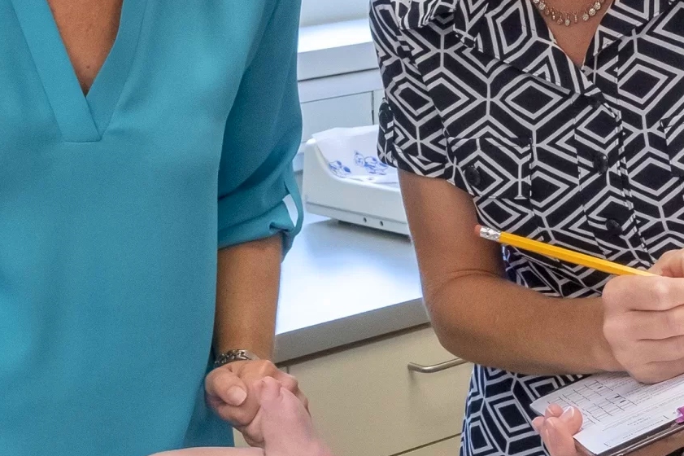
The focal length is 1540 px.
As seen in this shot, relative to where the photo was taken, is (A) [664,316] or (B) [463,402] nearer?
(A) [664,316]

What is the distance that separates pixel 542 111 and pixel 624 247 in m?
0.14

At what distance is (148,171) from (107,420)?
212 mm

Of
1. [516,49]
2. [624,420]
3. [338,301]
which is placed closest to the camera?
[624,420]

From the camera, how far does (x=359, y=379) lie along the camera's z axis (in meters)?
2.08

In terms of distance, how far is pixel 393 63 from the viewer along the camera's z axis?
145 centimetres

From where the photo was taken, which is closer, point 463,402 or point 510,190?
point 510,190

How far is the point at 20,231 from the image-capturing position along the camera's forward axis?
1.21 metres

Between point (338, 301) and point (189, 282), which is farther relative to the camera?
point (338, 301)

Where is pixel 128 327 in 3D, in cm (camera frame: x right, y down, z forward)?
(-18, 8, 128)

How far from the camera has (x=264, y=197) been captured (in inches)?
57.4

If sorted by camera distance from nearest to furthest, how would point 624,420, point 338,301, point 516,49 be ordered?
point 624,420 < point 516,49 < point 338,301

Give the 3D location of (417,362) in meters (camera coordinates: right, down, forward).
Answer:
(0.10, 0.18, 2.14)

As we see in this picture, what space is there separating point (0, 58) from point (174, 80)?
5.8 inches

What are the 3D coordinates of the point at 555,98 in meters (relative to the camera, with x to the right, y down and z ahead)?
(0.19, -0.11, 1.39)

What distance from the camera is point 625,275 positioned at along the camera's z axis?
1.28 meters

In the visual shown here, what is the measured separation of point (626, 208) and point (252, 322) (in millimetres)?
354

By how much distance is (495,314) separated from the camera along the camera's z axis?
142 centimetres

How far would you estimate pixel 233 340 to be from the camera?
143 centimetres

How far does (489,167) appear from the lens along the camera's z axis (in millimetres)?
1420

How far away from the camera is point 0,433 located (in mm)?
1249

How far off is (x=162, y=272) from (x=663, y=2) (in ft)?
1.59

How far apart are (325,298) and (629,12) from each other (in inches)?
34.4
